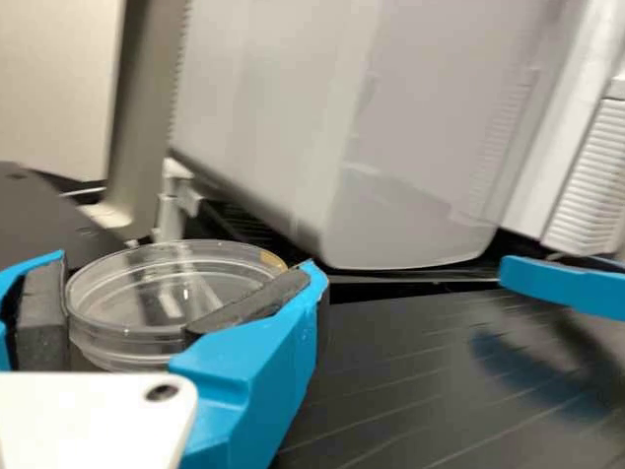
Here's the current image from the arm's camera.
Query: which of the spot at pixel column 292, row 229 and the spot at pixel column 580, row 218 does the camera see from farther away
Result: The spot at pixel column 580, row 218
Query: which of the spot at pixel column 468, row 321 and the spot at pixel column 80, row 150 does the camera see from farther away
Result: The spot at pixel column 80, row 150
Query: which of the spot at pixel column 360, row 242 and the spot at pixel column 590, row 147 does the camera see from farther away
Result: The spot at pixel column 590, row 147
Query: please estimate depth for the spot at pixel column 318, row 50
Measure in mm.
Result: ~296 millimetres
